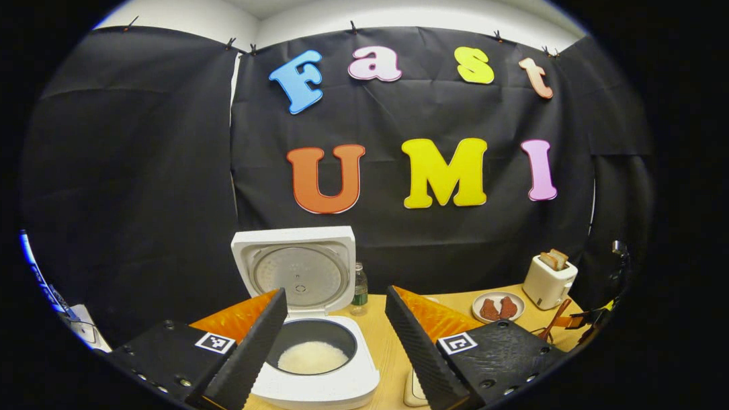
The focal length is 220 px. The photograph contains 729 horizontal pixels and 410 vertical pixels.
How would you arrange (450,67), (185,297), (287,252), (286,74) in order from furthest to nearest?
(286,74) → (450,67) → (185,297) → (287,252)

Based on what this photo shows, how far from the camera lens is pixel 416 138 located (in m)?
0.787

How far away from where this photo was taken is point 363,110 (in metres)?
0.808

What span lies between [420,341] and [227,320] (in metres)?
0.100

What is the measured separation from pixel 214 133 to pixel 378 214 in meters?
0.823

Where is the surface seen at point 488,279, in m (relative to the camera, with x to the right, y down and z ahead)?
(0.566, 0.379, 0.795)

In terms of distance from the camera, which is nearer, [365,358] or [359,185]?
[365,358]

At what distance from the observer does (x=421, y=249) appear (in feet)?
2.748

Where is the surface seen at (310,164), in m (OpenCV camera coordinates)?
(-0.226, -0.193, 0.861)

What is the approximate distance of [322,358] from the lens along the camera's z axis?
1.205 ft

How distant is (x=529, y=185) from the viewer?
695 mm

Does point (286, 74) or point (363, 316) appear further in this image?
point (286, 74)

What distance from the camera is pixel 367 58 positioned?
2.503ft

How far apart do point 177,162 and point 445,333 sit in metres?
0.925

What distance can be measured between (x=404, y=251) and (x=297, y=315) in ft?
1.753

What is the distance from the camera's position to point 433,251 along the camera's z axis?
83.0 centimetres

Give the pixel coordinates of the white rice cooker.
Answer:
[326, 393]

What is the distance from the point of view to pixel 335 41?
2.463 ft
